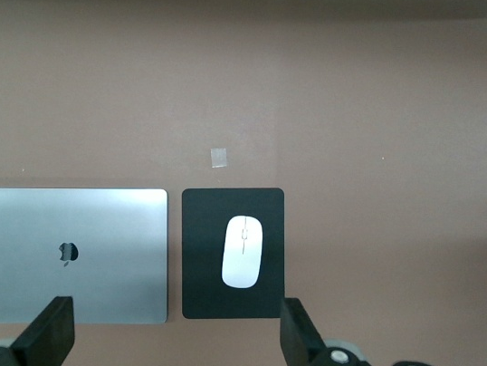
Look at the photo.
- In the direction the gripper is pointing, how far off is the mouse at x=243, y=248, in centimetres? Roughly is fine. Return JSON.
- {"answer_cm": 39}
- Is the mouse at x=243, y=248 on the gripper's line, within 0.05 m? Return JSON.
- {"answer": false}
